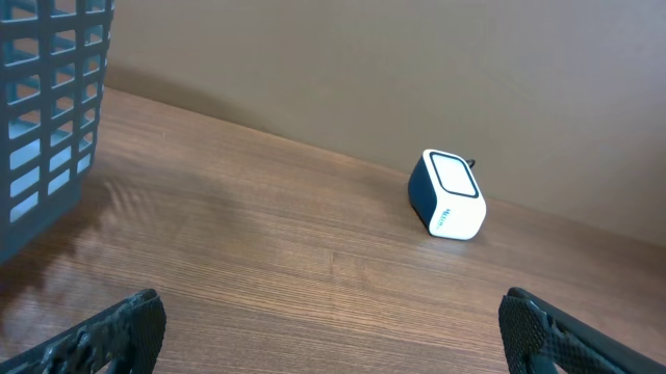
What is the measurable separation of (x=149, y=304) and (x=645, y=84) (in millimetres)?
804

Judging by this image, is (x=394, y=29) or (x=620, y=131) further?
(x=620, y=131)

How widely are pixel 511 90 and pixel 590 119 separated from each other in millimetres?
173

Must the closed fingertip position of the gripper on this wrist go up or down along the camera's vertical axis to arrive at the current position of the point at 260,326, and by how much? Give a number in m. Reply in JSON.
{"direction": "down", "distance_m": 0.080}

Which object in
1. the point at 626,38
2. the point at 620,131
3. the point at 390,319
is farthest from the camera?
the point at 620,131

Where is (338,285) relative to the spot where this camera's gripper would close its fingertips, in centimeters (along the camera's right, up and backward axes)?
(0.6, -6.6, -25.1)

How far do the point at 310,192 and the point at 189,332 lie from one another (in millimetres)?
262

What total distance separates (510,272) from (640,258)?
0.442m

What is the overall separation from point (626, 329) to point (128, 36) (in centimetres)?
83.9

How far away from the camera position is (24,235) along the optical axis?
257 millimetres

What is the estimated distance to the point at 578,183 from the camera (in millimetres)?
691

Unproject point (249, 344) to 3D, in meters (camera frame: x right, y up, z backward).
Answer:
(-0.066, -0.121, -0.261)

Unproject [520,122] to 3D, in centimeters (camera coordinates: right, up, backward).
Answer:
(34.3, 12.2, -61.5)

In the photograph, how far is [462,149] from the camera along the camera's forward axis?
64.2cm

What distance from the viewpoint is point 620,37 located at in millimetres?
544

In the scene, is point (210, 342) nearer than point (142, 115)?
Yes

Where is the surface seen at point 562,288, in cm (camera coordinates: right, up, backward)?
(33.3, -14.6, -48.8)

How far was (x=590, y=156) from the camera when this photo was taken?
2.161ft

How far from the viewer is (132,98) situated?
0.548 metres

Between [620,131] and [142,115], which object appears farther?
[620,131]

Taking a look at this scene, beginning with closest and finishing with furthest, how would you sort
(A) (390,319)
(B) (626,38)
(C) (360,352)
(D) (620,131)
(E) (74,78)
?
(E) (74,78) → (C) (360,352) → (A) (390,319) → (B) (626,38) → (D) (620,131)

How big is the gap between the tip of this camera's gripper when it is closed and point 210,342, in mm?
200

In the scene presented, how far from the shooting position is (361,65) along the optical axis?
1.826 feet

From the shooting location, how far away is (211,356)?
243mm

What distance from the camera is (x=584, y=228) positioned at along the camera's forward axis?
0.729 metres

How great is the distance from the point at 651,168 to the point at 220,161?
831 millimetres

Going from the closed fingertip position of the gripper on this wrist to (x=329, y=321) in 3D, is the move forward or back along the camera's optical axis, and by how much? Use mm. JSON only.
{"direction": "forward", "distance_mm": 210}
